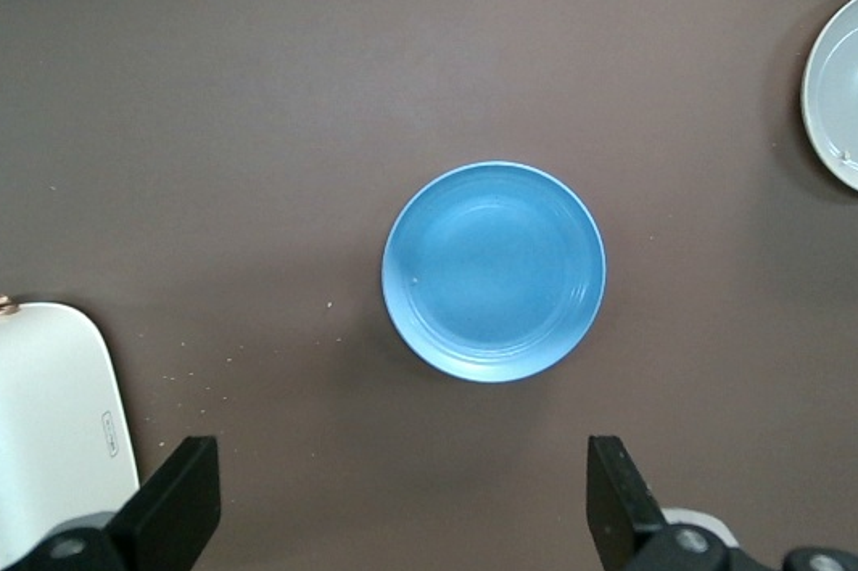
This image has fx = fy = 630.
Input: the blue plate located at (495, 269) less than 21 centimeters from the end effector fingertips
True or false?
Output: False.
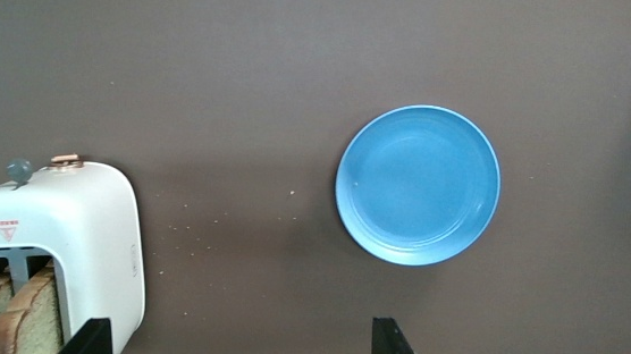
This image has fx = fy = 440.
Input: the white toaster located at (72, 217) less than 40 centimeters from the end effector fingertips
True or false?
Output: True.
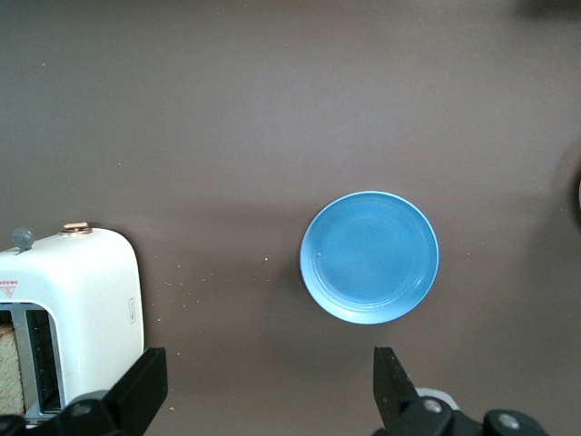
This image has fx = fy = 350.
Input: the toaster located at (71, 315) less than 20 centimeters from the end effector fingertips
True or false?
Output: False.
